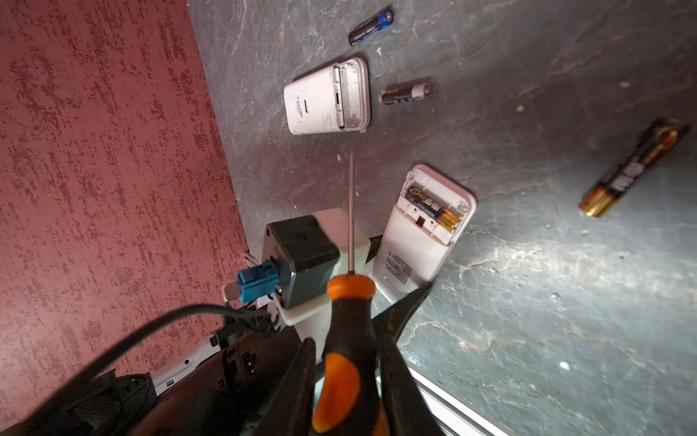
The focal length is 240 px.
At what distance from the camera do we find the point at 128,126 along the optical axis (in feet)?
1.804

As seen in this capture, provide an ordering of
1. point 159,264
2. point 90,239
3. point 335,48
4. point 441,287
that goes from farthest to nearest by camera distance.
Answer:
point 159,264 → point 90,239 → point 335,48 → point 441,287

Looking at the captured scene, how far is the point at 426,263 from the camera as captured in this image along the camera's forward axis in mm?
196

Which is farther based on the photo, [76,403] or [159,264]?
[159,264]

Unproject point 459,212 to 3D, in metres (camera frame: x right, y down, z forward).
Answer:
(0.079, 0.000, 0.169)

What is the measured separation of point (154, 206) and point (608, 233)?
0.751 m

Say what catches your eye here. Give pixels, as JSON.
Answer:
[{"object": "orange-black-handled screwdriver", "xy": [351, 302]}]

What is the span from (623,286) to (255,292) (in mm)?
179

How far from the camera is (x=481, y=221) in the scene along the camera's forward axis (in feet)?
0.554

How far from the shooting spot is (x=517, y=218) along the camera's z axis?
150 mm

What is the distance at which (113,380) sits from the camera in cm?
16.3

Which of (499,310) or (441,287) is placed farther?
(441,287)

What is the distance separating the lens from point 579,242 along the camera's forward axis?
0.427 feet

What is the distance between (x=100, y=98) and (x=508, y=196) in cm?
75.2

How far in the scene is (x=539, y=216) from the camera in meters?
0.141

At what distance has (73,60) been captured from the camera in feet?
1.614

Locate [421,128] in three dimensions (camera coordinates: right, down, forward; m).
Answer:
(0.058, -0.059, 0.185)

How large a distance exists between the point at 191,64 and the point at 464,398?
0.808m
